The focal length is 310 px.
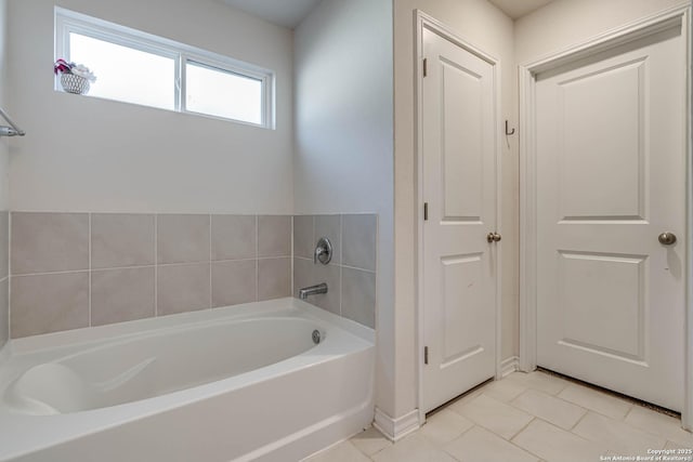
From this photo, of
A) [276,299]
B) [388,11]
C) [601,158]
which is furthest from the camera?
[276,299]

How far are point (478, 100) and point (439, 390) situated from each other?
5.42 feet

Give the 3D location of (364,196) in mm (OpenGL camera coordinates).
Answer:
(94, 182, -1637)

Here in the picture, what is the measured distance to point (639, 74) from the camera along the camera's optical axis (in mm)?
1635

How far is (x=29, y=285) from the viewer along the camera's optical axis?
1.50 meters

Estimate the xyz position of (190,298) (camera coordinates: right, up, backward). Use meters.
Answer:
(-0.96, -0.41, -1.91)

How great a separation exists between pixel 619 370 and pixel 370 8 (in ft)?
7.75

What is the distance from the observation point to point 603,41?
66.9 inches

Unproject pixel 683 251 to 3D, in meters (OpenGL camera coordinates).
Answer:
(1.64, -0.10, -1.51)

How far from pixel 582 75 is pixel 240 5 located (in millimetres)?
2154

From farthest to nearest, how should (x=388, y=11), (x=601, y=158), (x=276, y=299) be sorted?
(x=276, y=299), (x=601, y=158), (x=388, y=11)

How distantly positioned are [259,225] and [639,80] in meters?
2.33

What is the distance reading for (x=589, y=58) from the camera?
1.82 meters

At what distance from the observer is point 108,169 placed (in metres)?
1.66

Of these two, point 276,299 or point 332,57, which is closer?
point 332,57

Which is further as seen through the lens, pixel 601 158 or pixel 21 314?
pixel 601 158

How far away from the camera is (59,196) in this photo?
1557 mm

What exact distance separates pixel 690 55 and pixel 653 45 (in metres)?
0.21

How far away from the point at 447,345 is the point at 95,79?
7.77 ft

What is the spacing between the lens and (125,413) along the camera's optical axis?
39.0 inches

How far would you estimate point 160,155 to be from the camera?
5.91 ft

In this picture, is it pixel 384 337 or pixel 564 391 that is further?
pixel 564 391

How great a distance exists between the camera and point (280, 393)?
1253 millimetres
